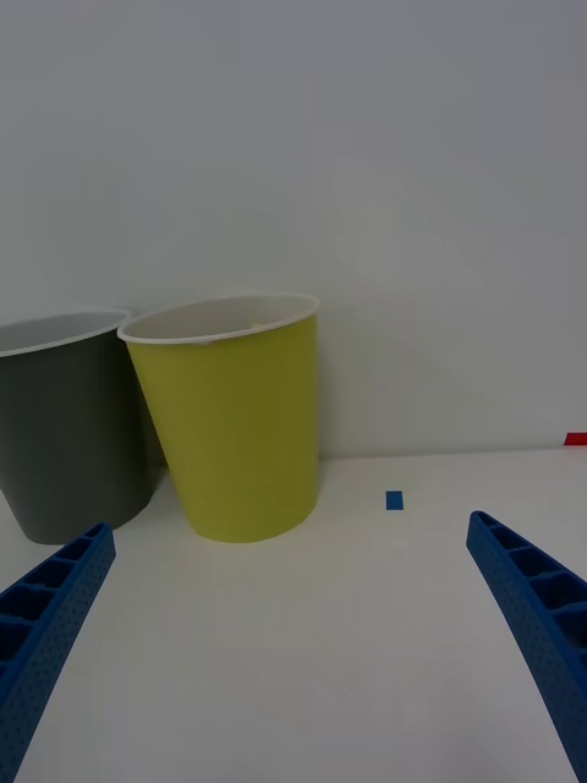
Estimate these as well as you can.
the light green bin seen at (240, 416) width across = 7 inches
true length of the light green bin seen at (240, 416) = 11 inches
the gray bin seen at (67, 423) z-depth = 19 inches
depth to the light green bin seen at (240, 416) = 17 inches
